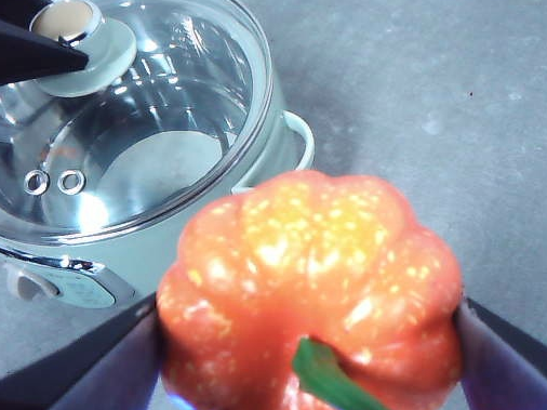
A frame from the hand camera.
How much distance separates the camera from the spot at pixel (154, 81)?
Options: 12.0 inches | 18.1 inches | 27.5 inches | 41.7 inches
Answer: 18.1 inches
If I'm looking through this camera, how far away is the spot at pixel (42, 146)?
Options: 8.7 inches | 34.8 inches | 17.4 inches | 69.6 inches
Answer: 17.4 inches
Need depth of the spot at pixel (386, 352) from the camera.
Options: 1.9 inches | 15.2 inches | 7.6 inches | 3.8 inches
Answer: 3.8 inches
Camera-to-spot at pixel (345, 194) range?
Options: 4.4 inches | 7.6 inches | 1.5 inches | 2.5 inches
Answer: 4.4 inches
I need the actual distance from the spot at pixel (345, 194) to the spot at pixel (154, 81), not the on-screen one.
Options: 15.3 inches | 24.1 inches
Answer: 15.3 inches
